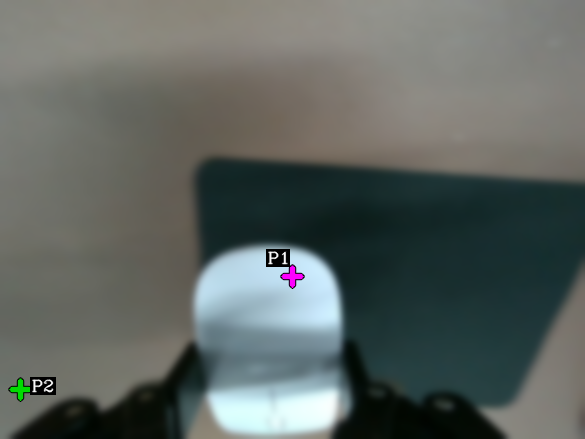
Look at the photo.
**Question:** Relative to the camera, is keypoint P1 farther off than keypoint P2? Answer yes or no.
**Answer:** No

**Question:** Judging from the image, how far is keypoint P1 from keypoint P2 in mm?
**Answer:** 224 millimetres

